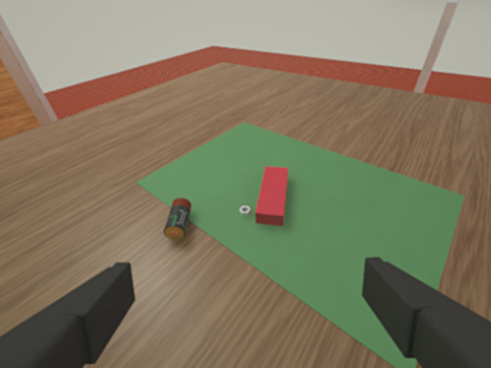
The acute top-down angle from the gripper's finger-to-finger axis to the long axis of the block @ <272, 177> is 79 deg.
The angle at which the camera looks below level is 39 deg.
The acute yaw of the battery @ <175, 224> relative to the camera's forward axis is 1 deg.
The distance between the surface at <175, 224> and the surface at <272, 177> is 6 inches.
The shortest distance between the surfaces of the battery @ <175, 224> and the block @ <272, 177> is 3 inches.
